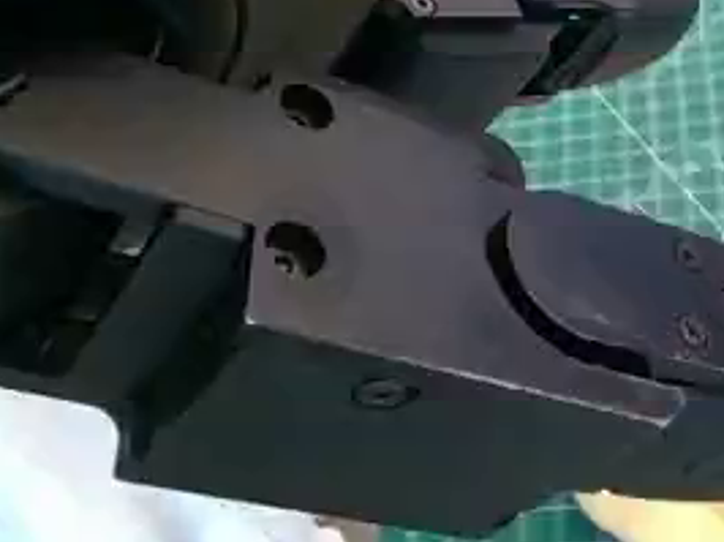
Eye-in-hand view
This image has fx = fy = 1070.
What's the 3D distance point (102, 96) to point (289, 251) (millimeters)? Roughly 15 mm
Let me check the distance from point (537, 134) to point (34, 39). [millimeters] Roughly 285 mm
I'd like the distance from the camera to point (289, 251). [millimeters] Roughly 69 mm
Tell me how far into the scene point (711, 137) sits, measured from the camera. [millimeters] Roughly 312 mm
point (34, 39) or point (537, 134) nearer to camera Point (34, 39)
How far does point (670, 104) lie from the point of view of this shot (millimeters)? Roughly 325 mm
